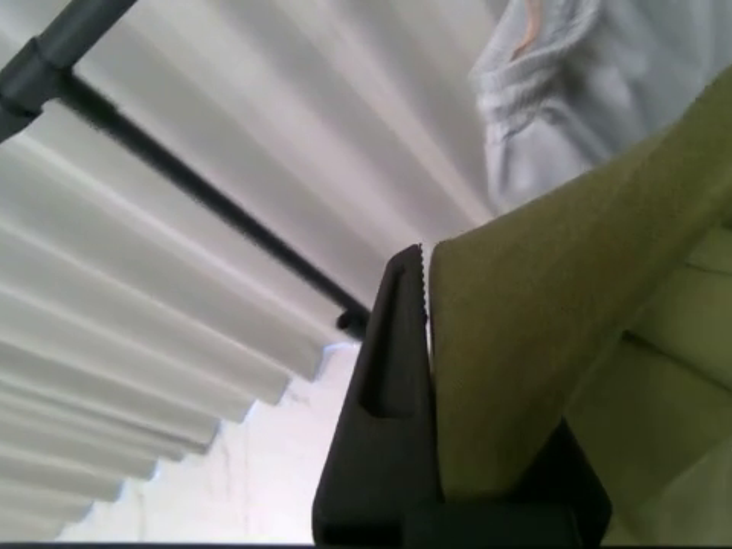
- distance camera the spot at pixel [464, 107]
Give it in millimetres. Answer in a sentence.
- The z-distance from the camera to the spot at pixel [464, 107] is 1081 mm.
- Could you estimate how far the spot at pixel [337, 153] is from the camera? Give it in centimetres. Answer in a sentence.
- The spot at pixel [337, 153] appears at a camera distance of 111.4 cm.
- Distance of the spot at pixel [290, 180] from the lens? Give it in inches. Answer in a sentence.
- Measured from the camera, the spot at pixel [290, 180] is 45.0 in away.
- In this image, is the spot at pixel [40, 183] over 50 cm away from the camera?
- yep
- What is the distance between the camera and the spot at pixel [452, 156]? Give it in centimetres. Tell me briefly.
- The depth of the spot at pixel [452, 156] is 116.5 cm.
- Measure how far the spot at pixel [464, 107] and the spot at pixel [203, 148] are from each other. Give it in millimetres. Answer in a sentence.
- The actual distance between the spot at pixel [464, 107] and the spot at pixel [203, 148] is close to 566 mm.
